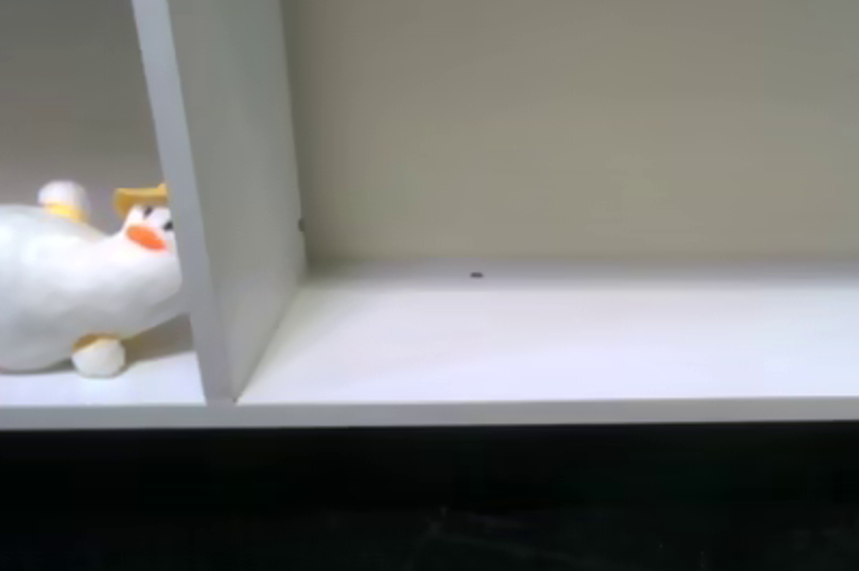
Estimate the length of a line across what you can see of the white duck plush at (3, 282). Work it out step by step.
True size: about 7.5 cm
Edge pixels: (3, 207), (4, 371)
Apparent size = sqrt((4 - 3)^2 + (371 - 207)^2) = 164 px
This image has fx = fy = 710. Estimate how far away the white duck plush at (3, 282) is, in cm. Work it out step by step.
Depth = focal length * true size / apparent size = 710 * 7.5 / 164 = 32.5 cm
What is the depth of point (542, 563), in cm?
35.4
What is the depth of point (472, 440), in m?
0.451
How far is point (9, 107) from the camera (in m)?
0.410
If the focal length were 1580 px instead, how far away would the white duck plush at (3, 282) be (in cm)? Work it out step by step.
Depth = focal length * true size / apparent size = 1580 * 7.5 / 164 = 72.3 cm
